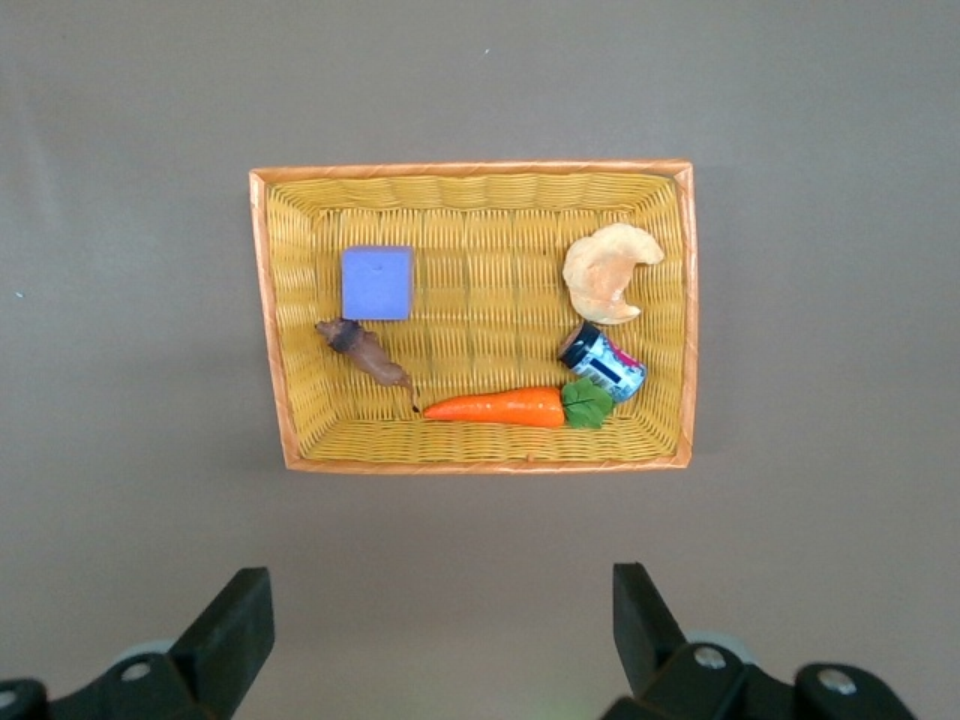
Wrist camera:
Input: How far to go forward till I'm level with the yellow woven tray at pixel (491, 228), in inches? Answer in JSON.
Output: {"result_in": 16.6}
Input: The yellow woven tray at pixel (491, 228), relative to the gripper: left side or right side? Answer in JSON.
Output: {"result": "right"}
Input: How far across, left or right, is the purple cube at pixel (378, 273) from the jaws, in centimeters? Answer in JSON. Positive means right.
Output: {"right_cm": -8.0}
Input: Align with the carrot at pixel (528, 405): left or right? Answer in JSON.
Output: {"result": "right"}
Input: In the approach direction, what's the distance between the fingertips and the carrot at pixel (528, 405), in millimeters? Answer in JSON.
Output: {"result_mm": 404}
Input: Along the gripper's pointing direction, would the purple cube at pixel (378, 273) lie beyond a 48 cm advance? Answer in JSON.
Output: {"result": false}
